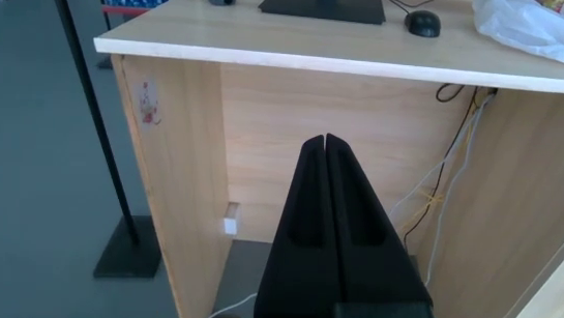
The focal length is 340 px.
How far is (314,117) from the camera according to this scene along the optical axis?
943 millimetres

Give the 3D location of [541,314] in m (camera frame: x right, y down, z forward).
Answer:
(0.574, 0.343, 0.703)

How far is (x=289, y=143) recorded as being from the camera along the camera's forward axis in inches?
39.44

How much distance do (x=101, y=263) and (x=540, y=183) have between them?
128.8 cm

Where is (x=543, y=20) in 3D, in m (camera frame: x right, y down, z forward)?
(0.366, -0.194, 0.445)

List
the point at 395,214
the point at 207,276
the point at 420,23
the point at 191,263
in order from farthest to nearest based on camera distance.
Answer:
1. the point at 395,214
2. the point at 207,276
3. the point at 191,263
4. the point at 420,23

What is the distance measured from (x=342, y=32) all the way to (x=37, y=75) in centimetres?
225.1

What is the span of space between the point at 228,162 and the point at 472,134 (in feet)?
2.336

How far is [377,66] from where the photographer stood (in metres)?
0.408

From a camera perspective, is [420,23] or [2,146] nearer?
[420,23]

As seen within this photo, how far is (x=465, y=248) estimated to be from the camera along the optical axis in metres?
0.911

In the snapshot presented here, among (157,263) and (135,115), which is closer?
(135,115)

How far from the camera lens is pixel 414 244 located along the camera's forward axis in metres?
1.241

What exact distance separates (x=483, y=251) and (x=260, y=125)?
26.84 inches

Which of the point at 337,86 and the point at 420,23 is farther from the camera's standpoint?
the point at 337,86

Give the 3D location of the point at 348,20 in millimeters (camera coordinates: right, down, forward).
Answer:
(111, -233, 556)

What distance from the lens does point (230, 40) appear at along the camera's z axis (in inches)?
17.58

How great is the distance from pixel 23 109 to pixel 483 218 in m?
2.232

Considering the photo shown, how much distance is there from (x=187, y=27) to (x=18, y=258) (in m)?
1.280

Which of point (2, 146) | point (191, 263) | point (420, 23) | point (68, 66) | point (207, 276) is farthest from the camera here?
point (68, 66)

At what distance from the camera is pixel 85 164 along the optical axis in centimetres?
159.6

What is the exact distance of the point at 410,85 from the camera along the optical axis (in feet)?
2.849

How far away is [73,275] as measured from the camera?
1.222 m
